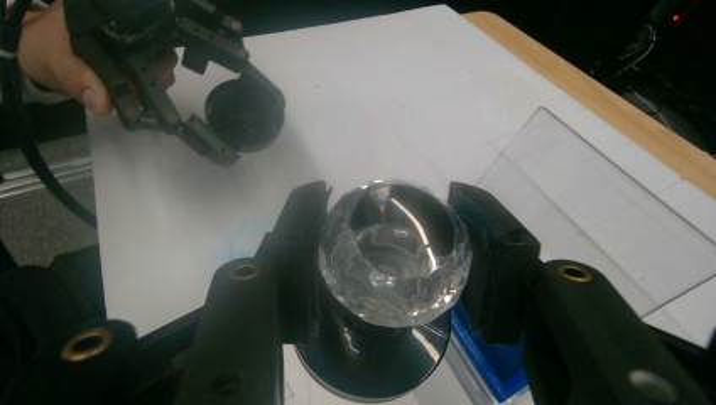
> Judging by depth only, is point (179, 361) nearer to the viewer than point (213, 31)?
Yes
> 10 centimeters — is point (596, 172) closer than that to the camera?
No
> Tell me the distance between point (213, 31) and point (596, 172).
28.5 centimeters
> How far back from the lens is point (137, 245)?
26.4 centimeters
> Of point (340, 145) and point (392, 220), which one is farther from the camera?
Point (340, 145)
